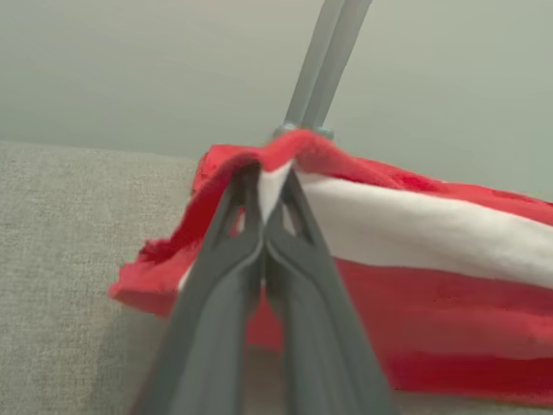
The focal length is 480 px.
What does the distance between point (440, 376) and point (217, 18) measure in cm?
46.5

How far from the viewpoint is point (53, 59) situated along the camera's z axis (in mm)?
519

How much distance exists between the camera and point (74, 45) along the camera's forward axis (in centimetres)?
51.5

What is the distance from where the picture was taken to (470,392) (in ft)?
0.75

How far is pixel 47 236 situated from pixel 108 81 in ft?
1.24

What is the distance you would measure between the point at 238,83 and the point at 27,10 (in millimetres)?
265

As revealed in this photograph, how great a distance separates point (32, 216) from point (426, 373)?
207 millimetres

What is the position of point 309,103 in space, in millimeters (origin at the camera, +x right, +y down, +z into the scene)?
(49, -151, 666)

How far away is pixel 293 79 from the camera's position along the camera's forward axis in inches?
24.79

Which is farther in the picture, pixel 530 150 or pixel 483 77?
pixel 530 150

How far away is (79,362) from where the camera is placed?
0.615 ft

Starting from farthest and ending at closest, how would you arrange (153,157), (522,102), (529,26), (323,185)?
1. (522,102)
2. (529,26)
3. (153,157)
4. (323,185)

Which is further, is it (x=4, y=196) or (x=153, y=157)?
(x=153, y=157)

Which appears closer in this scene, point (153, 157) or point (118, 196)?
point (118, 196)

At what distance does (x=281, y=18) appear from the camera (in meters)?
0.57

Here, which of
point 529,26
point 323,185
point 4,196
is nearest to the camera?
point 323,185

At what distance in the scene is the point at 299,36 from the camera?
1.936 ft

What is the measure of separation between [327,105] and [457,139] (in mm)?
263

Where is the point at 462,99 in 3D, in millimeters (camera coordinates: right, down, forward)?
(296, -173, 746)

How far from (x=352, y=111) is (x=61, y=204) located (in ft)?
1.72

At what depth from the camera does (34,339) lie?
7.44 inches

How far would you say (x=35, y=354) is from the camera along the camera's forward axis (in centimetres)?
18.4

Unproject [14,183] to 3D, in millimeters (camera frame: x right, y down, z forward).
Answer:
(-147, -13, 256)
